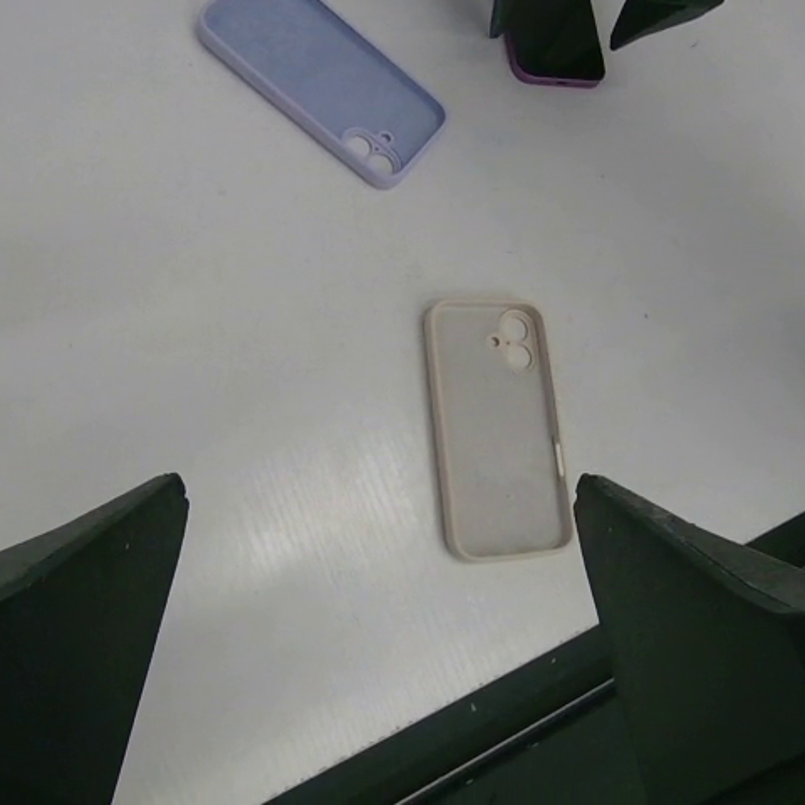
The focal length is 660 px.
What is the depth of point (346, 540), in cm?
34.5
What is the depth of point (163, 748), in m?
0.302
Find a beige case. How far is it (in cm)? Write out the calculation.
Position in the image: (488, 361)
Edge pixels: (480, 300), (512, 556)
Apparent size = sqrt((512 - 480)^2 + (556 - 300)^2) = 258 px
Actual size: about 15.2 cm
Depth = focal length * actual size / apparent size = 660 * 15.2 / 258 = 38.9 cm
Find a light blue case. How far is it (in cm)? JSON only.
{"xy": [290, 49], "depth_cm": 39.5}
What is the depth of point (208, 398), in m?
0.341
